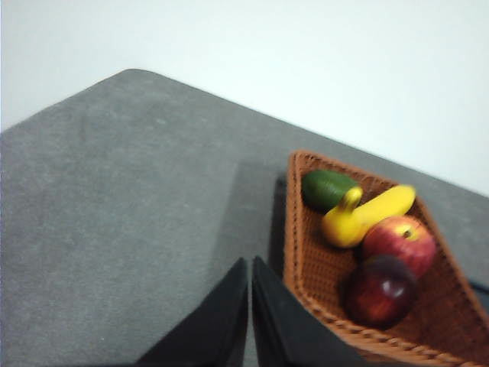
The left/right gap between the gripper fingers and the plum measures 0.109 m right.
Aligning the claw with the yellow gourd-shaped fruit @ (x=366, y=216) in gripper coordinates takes 0.136 m right and 0.109 m down.
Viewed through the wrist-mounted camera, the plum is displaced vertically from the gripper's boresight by 0.117 m down.
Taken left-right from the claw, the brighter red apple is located 0.150 m right.
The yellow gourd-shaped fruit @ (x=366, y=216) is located 0.317 m from the end effector's fingertips.
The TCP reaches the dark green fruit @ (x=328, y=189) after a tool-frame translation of 0.100 m right, 0.091 m down and 0.309 m forward.
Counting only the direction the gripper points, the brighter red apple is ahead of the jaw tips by 0.207 m.
